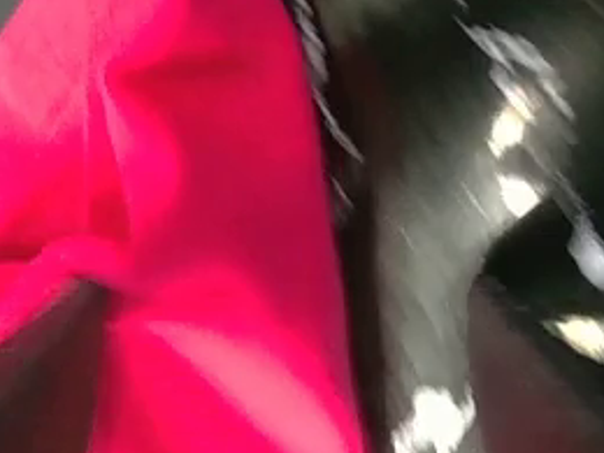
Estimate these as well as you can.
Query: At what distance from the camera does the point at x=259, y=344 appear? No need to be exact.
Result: ~5 inches
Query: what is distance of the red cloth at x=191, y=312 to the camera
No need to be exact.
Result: ~5 inches
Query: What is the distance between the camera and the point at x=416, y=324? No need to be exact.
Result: ~6 inches
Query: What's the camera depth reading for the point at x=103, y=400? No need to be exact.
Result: ~6 inches
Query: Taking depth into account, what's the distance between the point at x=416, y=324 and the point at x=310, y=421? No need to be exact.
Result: ~1 inch
